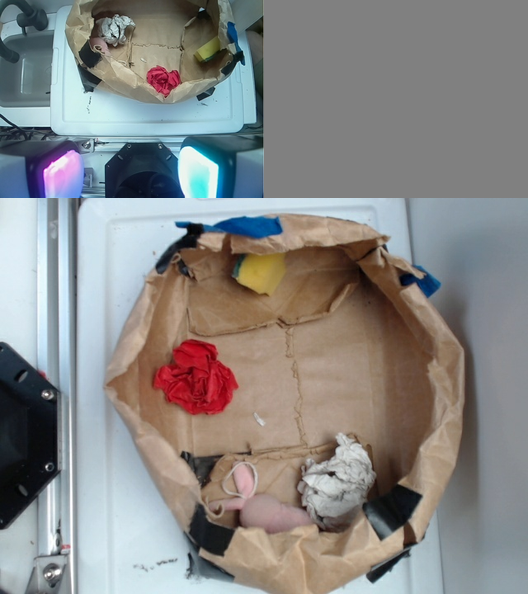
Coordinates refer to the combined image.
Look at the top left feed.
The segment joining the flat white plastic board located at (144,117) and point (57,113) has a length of 18.3 cm.
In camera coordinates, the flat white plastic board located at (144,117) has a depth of 27.7 cm.
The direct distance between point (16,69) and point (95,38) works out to 24.8 cm.
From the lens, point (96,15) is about 28.1 cm away.
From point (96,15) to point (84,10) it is 10.0 cm.
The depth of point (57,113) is 28.4 cm.
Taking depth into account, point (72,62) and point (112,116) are 14.5 cm apart.
